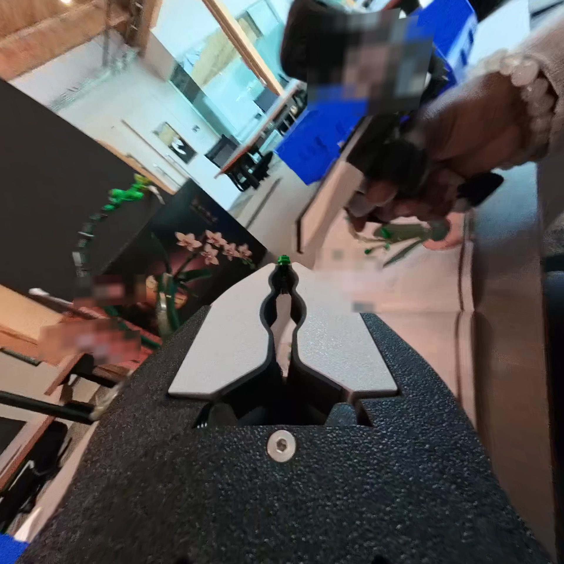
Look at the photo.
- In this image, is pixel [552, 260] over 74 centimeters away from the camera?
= no
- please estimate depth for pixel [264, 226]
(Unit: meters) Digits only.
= 0.597
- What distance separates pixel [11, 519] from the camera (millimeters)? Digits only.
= 1406
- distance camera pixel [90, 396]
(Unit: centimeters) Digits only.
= 259.2
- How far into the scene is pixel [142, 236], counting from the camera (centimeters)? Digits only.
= 33.8
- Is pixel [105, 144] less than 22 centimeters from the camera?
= no
